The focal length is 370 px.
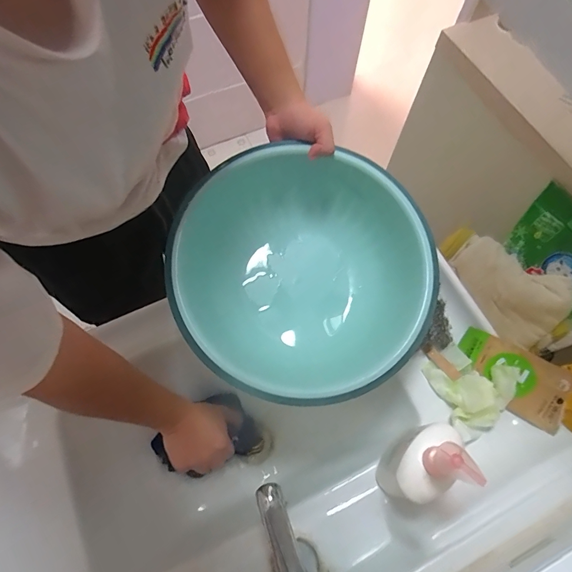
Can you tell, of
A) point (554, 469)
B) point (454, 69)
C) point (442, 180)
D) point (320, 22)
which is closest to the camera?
point (554, 469)

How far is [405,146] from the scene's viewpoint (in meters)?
0.923

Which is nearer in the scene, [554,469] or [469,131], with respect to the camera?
[554,469]

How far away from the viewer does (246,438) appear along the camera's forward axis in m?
0.624

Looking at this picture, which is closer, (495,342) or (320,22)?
(495,342)

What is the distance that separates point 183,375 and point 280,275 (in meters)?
0.228

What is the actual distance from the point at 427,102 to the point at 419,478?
2.599 feet

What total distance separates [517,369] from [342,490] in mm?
305

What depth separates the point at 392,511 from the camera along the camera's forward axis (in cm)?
50.0

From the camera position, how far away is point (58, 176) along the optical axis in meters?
0.303

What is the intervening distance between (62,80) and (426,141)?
82.3 centimetres

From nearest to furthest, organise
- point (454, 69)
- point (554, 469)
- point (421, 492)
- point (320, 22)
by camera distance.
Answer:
point (421, 492) < point (554, 469) < point (454, 69) < point (320, 22)

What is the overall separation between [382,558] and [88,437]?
458 mm

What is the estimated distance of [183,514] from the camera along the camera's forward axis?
57.4 centimetres

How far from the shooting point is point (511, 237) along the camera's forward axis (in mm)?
786

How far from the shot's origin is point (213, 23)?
464 mm

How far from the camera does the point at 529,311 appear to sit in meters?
0.734

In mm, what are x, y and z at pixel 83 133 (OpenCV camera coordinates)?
(-161, -121, 291)

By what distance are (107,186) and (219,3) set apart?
27.2 centimetres

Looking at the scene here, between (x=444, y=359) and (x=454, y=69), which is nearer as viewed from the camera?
(x=444, y=359)

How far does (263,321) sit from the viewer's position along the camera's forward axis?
555mm

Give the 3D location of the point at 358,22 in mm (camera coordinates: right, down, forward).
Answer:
(297, -1079, 1499)

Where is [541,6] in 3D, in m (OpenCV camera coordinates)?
(0.228, -0.250, 0.327)
